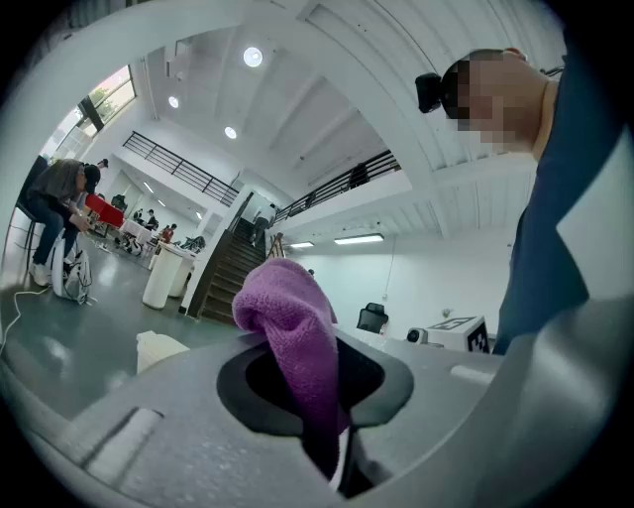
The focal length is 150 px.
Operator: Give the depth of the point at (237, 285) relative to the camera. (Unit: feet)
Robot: Approx. 9.0 feet
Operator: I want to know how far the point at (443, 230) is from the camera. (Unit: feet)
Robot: Approx. 6.3 feet
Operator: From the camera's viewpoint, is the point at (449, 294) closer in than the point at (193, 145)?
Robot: Yes
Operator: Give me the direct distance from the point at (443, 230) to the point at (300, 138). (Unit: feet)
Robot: Approx. 19.4 feet
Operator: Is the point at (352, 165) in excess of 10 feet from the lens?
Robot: Yes
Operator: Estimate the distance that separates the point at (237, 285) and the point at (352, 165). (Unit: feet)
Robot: Approx. 19.5 feet
